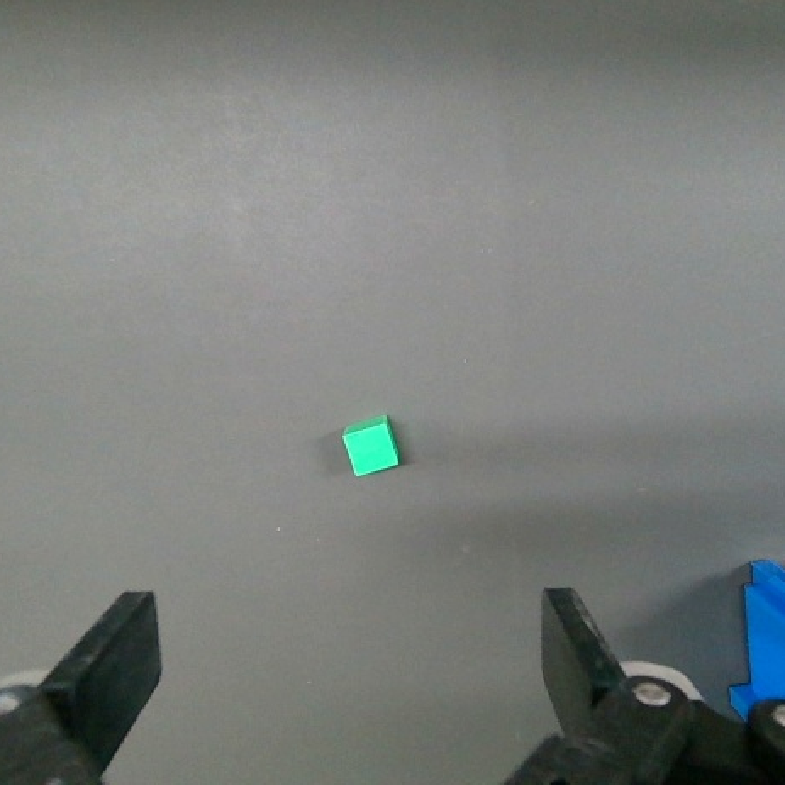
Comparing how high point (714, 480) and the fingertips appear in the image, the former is higher.
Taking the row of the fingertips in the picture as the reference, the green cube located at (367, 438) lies above it.
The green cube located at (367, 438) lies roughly 35.6 cm from the fingertips.
